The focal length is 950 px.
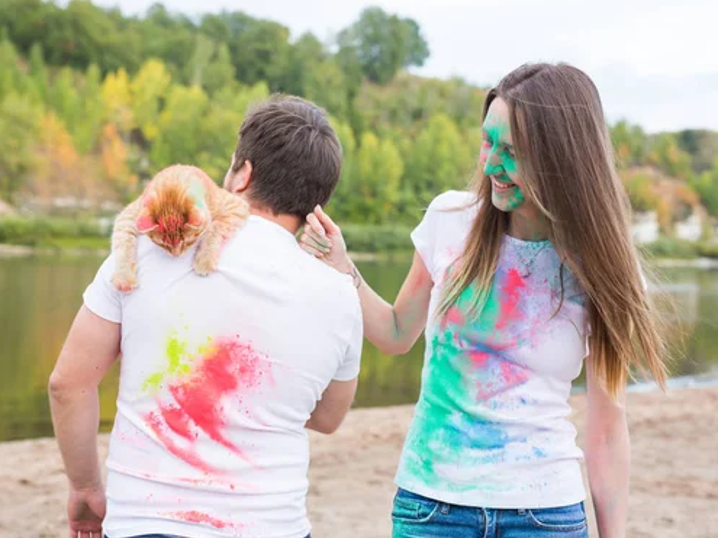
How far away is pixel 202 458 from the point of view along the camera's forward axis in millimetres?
1644

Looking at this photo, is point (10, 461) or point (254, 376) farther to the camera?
point (10, 461)

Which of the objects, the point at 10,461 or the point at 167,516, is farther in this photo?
the point at 10,461

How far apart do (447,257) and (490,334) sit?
0.73ft

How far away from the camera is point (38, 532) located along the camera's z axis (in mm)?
4928

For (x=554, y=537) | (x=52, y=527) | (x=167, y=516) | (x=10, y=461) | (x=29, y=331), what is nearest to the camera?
(x=167, y=516)

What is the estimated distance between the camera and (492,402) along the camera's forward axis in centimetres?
196

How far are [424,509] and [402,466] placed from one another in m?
0.11

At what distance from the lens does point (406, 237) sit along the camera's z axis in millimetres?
67462

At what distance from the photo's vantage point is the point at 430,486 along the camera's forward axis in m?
1.94

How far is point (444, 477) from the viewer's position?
1931 mm

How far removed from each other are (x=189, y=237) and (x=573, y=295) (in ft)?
2.83

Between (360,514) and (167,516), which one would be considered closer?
(167,516)

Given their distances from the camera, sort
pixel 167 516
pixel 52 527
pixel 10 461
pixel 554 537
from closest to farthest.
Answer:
pixel 167 516
pixel 554 537
pixel 52 527
pixel 10 461

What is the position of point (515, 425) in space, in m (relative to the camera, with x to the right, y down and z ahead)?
(0.32, 0.32, 1.94)

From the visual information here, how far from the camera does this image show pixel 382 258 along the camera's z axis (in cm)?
6293

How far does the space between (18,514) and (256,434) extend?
4.18 m

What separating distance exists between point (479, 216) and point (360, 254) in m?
61.1

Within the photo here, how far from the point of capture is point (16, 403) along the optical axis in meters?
9.79

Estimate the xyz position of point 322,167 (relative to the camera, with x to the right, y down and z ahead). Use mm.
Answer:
(-72, -202, 1878)

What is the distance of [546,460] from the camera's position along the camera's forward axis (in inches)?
76.5

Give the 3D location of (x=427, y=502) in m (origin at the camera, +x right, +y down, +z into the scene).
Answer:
(0.14, 0.48, 1.94)

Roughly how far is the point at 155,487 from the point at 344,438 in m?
6.40
